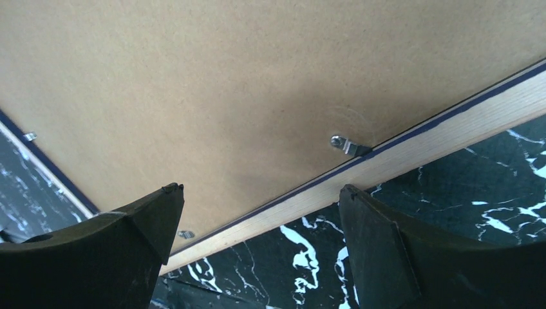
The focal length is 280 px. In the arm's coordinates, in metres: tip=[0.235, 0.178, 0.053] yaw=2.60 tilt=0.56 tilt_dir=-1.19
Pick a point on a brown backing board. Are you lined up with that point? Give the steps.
Brown backing board: pixel (197, 93)
Going straight down, the gripper lands at: (286, 158)
Error right in the picture ≈ -0.062 m
Error up in the picture ≈ 0.034 m
Picture right, in the arm's axes = (cos(yaw), sin(yaw)) = (cos(2.60), sin(2.60)) = (-0.857, 0.516)
Picture up, in the arm's axes = (-sin(yaw), cos(yaw)) = (-0.516, -0.857)
Move = error right · picture right + error up · picture up = -0.062 · (-0.857, 0.516) + 0.034 · (-0.516, -0.857) = (0.036, -0.061) m
Target = tip + move = (0.235, 0.178) + (0.036, -0.061) = (0.271, 0.117) m
Distance to move = √(0.036² + (-0.061)²) = 0.071 m
Lined up (within 0.02 m)? 0.071 ≥ 0.02, so no
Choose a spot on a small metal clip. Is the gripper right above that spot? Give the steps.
Small metal clip: pixel (353, 149)
Going straight down, the gripper lands at: (286, 158)
Error right in the picture ≈ 0.040 m
Error up in the picture ≈ 0.016 m
Picture right, in the arm's axes = (cos(yaw), sin(yaw)) = (cos(2.60), sin(2.60)) = (-0.857, 0.516)
Picture up, in the arm's axes = (-sin(yaw), cos(yaw)) = (-0.516, -0.857)
Move = error right · picture right + error up · picture up = 0.040 · (-0.857, 0.516) + 0.016 · (-0.516, -0.857) = (-0.043, 0.007) m
Target = tip + move = (0.235, 0.178) + (-0.043, 0.007) = (0.192, 0.185) m
Distance to move = √((-0.043)² + 0.007²) = 0.044 m
Lined up (within 0.02 m)? 0.044 ≥ 0.02, so no
